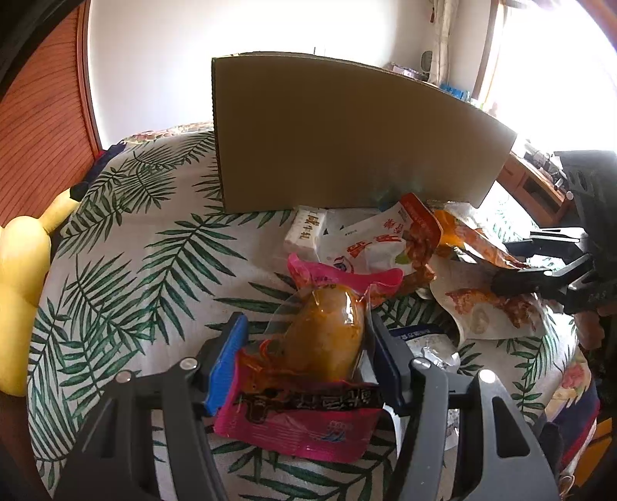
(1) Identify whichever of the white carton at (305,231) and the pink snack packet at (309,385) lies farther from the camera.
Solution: the white carton
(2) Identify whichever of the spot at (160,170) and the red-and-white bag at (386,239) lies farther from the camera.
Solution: the spot at (160,170)
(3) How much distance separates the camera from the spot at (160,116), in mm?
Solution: 1402 millimeters
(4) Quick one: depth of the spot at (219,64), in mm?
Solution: 92 millimeters
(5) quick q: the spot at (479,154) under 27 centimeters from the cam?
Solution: yes
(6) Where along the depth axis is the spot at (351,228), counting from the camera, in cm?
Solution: 18 centimeters
